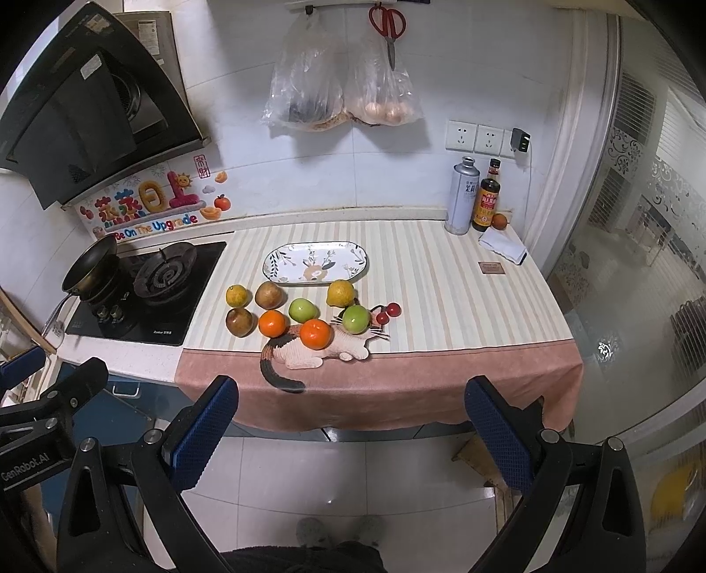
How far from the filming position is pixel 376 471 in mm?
1024

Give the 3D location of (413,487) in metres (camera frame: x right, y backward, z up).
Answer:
(0.273, -0.962, -0.822)

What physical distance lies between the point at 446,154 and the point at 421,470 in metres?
1.229

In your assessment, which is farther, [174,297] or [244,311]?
[174,297]

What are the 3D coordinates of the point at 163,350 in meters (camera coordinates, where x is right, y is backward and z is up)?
(-0.482, -0.572, -0.131)

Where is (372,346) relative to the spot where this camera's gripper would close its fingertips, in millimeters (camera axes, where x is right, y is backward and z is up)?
(43, -436, -61)

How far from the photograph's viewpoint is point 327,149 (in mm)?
679

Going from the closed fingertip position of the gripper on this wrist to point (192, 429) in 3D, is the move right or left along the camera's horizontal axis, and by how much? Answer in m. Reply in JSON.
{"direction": "left", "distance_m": 0.055}

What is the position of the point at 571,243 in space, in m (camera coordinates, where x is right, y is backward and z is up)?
(0.718, -0.659, 0.181)

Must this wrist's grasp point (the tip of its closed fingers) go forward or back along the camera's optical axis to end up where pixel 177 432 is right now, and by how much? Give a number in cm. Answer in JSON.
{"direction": "back", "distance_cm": 5.9}

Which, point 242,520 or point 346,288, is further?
point 242,520

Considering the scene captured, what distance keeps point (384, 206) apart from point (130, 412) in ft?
4.833

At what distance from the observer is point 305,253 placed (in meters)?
0.753

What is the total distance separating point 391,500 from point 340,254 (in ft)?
3.367

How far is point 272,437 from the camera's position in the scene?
1.082 metres

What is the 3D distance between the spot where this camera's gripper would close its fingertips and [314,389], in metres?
0.410

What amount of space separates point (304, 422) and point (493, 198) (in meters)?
0.823

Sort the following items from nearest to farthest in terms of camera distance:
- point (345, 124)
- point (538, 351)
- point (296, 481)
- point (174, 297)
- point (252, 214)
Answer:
point (538, 351) < point (345, 124) < point (174, 297) < point (252, 214) < point (296, 481)

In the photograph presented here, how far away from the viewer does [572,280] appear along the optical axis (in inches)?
26.38

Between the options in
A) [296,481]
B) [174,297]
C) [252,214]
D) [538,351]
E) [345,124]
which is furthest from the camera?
[296,481]

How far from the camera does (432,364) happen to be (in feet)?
1.726

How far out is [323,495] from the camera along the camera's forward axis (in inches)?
37.79

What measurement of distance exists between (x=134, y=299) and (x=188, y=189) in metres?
0.408

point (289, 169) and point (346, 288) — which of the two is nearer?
point (346, 288)

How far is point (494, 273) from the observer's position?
681mm

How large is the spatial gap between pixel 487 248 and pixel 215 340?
0.798 metres

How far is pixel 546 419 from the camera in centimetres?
63.4
